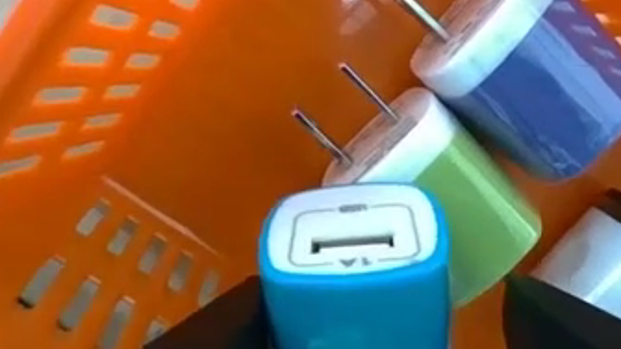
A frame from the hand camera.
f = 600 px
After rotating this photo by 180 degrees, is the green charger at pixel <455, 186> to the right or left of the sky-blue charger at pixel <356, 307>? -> left
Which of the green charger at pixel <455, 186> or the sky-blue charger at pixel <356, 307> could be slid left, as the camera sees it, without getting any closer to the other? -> the sky-blue charger
